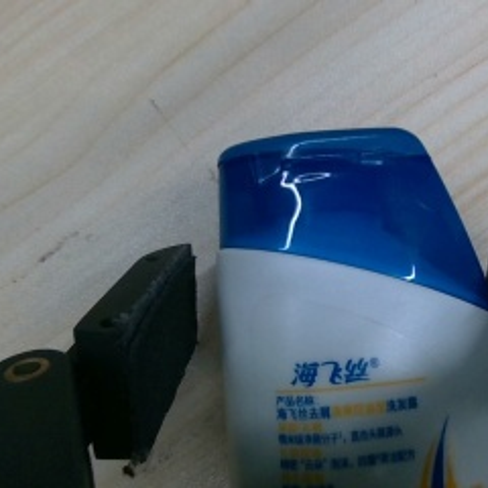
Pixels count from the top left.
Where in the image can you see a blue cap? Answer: (x=348, y=208)
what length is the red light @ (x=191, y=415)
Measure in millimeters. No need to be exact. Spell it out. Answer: Not found.
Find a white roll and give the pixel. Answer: Not in the image.
